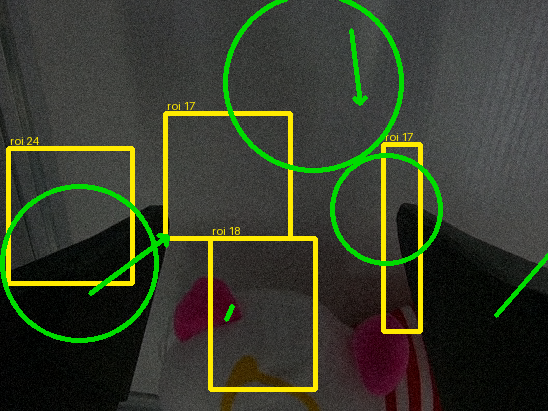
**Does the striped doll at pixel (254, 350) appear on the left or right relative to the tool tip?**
To reach the striped doll at pixel (254, 350), the hand has to go left.

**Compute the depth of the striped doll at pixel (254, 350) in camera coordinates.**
The striped doll at pixel (254, 350) appears at a camera distance of 18.6 cm.

